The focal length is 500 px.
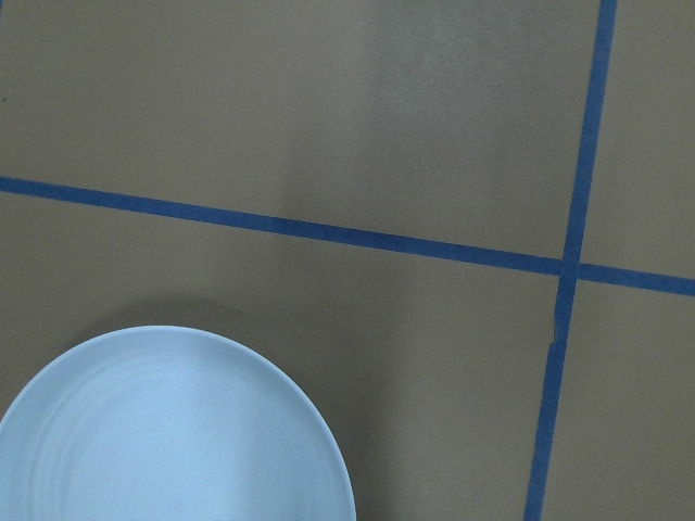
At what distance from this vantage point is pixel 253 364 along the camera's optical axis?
29.0cm

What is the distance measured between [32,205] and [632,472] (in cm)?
40.5

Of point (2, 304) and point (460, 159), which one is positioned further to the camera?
point (2, 304)

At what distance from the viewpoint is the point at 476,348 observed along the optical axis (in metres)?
0.300

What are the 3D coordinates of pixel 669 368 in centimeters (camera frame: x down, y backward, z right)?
(6.4, -29.0, 18.5)

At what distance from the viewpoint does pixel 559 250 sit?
0.972 feet

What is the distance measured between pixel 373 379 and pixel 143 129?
0.700ft

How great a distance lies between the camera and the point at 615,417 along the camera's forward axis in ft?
0.960

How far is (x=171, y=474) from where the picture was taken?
12.25 inches

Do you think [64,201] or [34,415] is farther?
[64,201]

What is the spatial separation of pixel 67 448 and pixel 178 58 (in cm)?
25.4

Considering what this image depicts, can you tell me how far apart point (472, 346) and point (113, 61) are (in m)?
0.289

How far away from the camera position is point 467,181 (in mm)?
302

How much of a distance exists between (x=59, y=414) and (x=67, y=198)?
135 mm

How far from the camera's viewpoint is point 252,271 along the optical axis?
0.313m

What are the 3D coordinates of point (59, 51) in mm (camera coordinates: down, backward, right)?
(-135, -325, -188)

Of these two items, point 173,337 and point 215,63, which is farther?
point 215,63

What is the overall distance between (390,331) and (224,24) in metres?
0.218

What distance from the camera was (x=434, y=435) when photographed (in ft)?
0.991

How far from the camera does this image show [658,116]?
11.50 inches

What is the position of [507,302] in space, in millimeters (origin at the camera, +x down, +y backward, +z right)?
(26, -299, 94)
